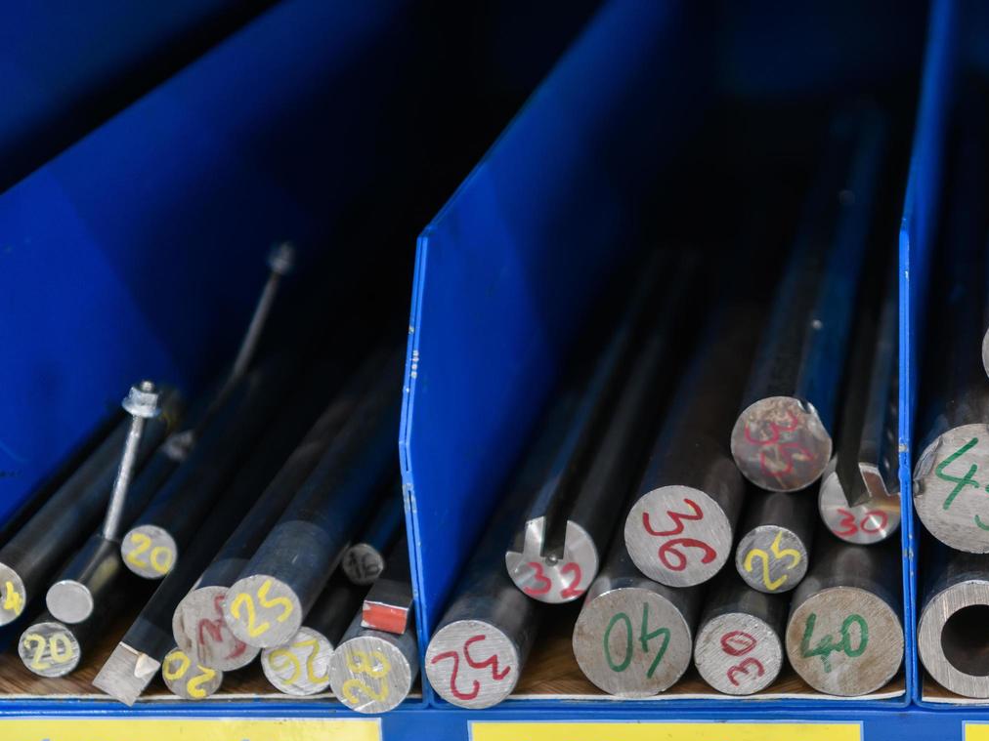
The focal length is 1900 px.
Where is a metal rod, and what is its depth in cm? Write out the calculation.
Position in the image: (813, 314)
Endpoints: (767, 489), (865, 107)
Size in pixels = sqrt((865 - 767)**2 + (489 - 107)**2) = 394 px
Real size ~ 15.2 cm
Depth = focal length * real size / size in pixels = 1900 * 15.2 / 394 = 73.3 cm
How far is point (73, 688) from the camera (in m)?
0.687
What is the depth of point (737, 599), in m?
0.656
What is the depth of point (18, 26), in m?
0.800
